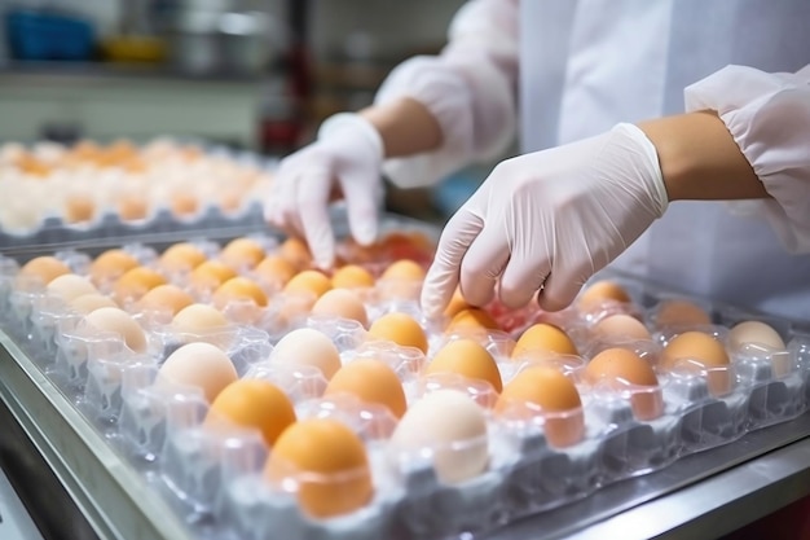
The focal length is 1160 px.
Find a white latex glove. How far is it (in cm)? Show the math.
Pixel: (549, 223)
Endpoints: (422, 298), (655, 158)
Span in the image = √((655 − 422)² + (298 − 158)²) = 272 px
True span ≈ 15.1 cm
Distance = focal length × true span / span in the image = 1160 × 15.1 / 272 = 64.4 cm
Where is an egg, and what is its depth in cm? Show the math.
Pixel: (321, 468)
Endpoints: (278, 438), (370, 500)
Span in the image = √((370 − 278)² + (500 − 438)²) = 111 px
True span ≈ 4.6 cm
Distance = focal length × true span / span in the image = 1160 × 4.6 / 111 = 48.1 cm
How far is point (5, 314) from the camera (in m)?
0.678
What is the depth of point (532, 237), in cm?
64.3
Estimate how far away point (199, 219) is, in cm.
93.6
